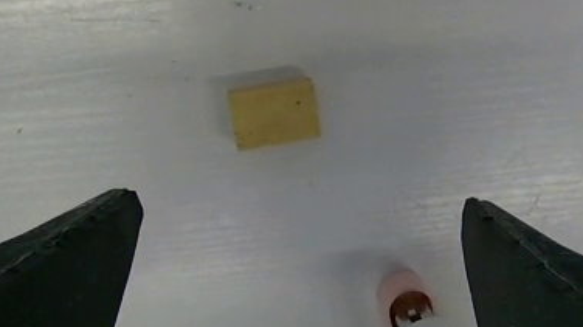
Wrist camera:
Operator: By how much should the gripper move forward to bring its tips level with the block at pixel (270, 112), in inches?
Robot: 2.7
Operator: Does aligning the hand with the block at pixel (270, 112) involve moving right?
Robot: no
